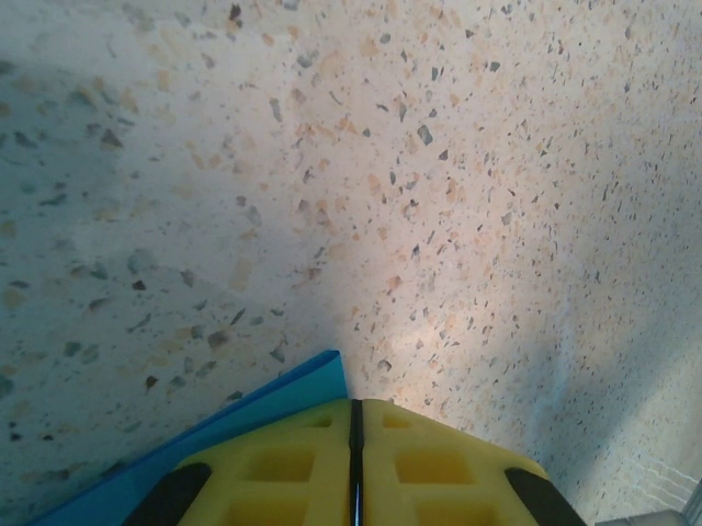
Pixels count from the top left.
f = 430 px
Of point (271,436) and point (520,71), the more distant from the viewpoint is point (520,71).
The camera is separated from point (675,244) by 8.6 in.
The camera is separated from point (620,450) by 9.2 in.
